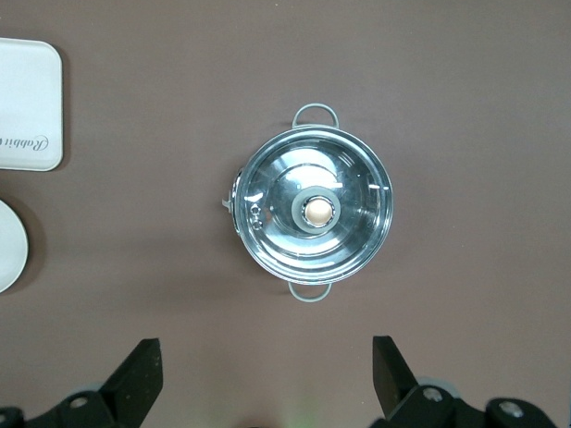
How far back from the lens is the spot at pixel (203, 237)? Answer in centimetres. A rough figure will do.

About 67 centimetres from the camera.

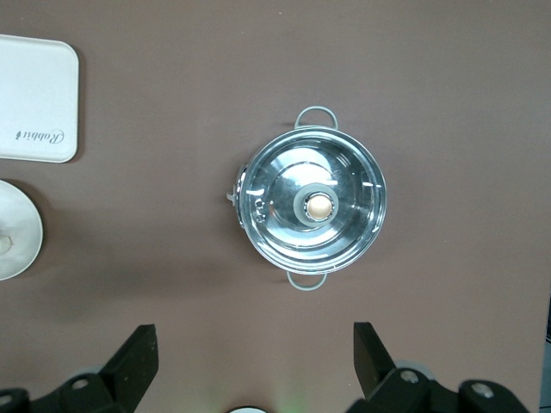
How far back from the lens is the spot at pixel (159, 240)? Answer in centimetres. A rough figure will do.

About 67 centimetres from the camera.

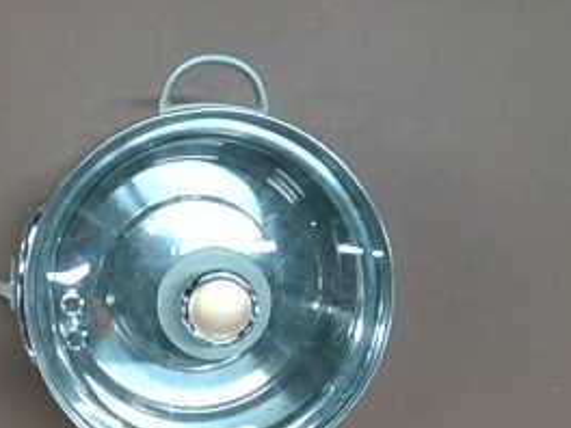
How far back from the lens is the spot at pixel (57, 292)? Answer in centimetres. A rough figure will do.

About 54 centimetres from the camera.

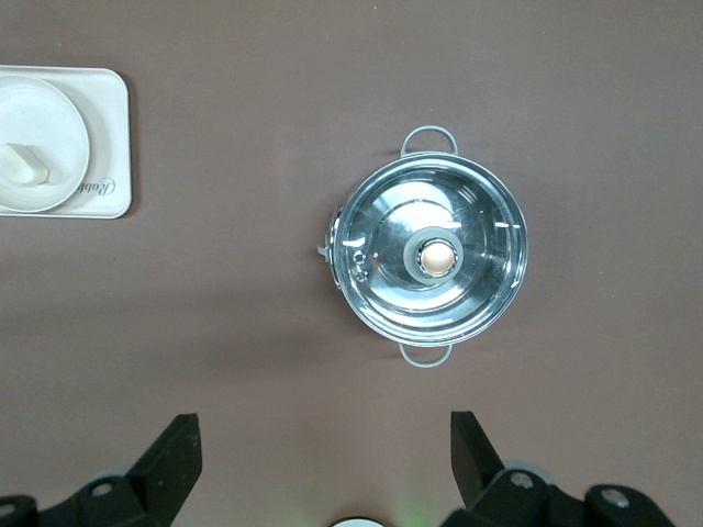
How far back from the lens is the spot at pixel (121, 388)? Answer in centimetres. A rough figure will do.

About 70 centimetres from the camera.

